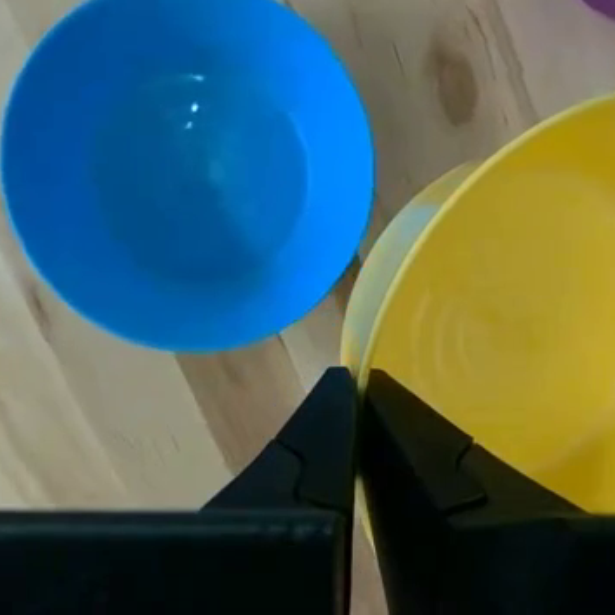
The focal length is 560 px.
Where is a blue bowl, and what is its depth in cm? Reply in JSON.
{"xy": [186, 157], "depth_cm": 22.4}
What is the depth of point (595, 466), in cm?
15.4
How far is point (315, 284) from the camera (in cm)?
20.0
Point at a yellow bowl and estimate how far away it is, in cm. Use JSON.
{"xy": [607, 294], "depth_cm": 15.0}
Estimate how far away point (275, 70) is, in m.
0.20
